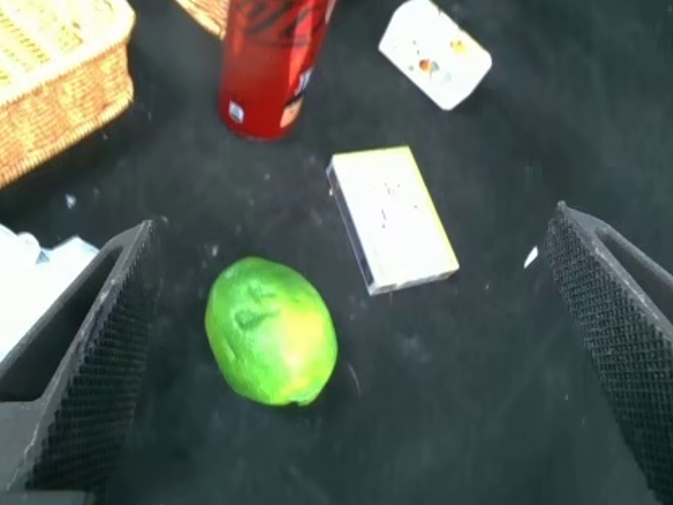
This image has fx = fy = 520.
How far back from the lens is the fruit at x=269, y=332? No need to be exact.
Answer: 25 centimeters
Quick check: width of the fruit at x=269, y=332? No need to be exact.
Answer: 7 centimeters
